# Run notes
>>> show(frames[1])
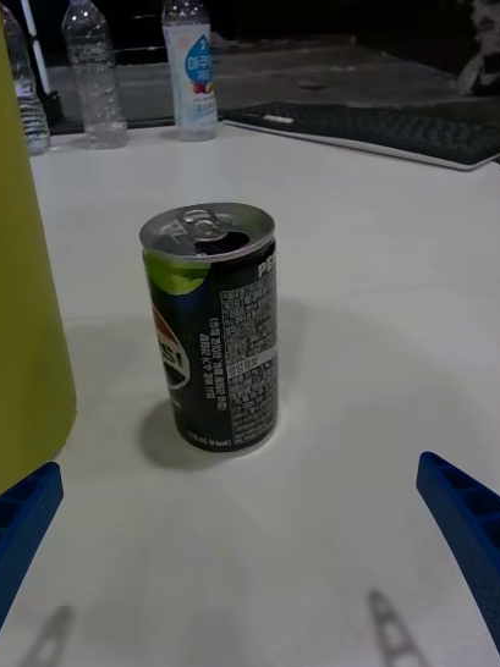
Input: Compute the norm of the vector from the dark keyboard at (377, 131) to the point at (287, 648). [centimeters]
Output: About 61.9 cm.
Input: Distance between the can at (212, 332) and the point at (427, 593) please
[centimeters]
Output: About 12.2 cm.
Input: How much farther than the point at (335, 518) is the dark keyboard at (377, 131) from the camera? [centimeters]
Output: About 43.3 cm.
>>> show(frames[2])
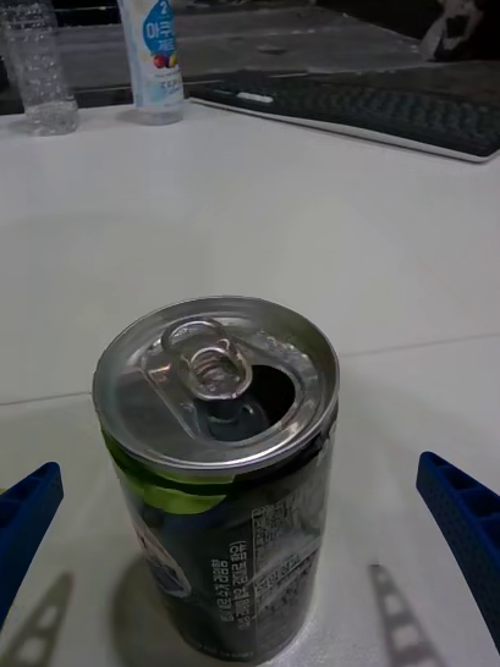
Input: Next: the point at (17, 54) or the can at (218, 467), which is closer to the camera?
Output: The can at (218, 467).
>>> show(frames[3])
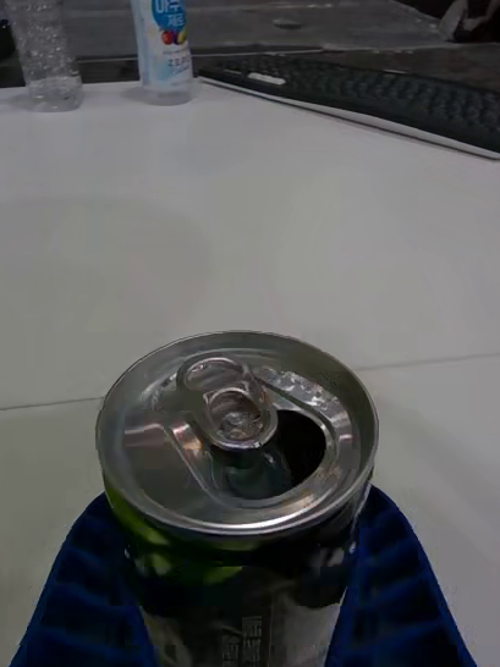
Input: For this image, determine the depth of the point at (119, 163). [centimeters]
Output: About 45.3 cm.
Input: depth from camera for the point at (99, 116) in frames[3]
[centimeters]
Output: About 55.4 cm.
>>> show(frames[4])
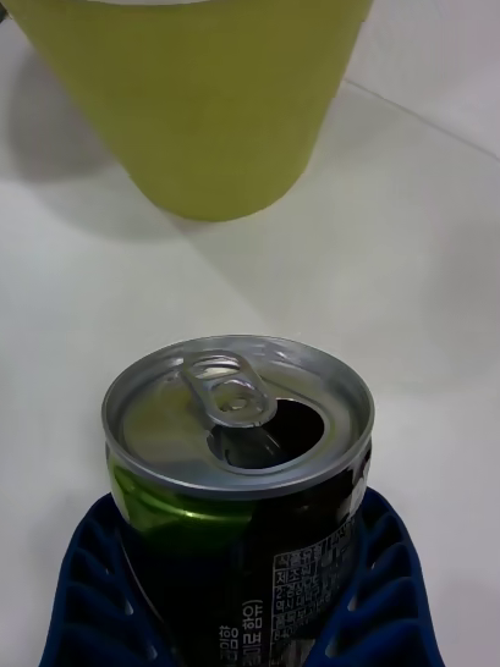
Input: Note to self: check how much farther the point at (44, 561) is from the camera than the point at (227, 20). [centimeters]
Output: About 15.3 cm.
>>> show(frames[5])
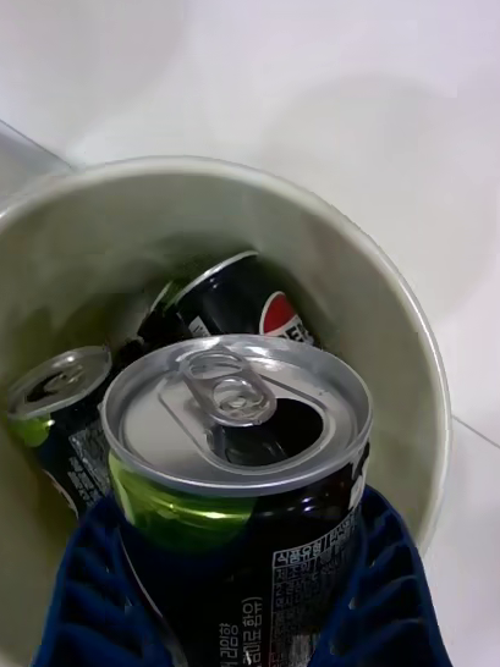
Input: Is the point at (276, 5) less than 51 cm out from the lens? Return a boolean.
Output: True
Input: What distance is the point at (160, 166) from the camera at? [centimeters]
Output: About 17.0 cm.
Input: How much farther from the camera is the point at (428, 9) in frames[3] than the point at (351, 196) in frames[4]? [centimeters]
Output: 440.7 cm.
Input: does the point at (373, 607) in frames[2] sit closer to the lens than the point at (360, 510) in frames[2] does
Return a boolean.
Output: True
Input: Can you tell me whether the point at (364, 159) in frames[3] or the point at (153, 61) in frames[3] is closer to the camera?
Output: The point at (364, 159) in frames[3].
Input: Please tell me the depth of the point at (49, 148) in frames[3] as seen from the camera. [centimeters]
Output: About 48.4 cm.
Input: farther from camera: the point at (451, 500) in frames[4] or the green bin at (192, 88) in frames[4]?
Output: The point at (451, 500) in frames[4].
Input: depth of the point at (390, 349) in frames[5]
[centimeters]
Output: About 20.5 cm.
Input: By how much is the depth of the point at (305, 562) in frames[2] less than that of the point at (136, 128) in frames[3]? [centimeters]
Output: 39.5 cm.
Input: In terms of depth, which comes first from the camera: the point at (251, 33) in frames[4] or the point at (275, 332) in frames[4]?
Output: The point at (251, 33) in frames[4].
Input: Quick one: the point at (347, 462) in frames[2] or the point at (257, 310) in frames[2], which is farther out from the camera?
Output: The point at (347, 462) in frames[2].
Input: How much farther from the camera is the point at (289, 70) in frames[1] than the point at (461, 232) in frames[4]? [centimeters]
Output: 500.9 cm.
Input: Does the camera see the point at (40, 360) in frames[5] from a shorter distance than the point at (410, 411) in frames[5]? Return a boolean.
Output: False
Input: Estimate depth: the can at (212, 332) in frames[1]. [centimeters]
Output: About 18.4 cm.
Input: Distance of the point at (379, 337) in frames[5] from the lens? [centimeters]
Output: About 21.0 cm.
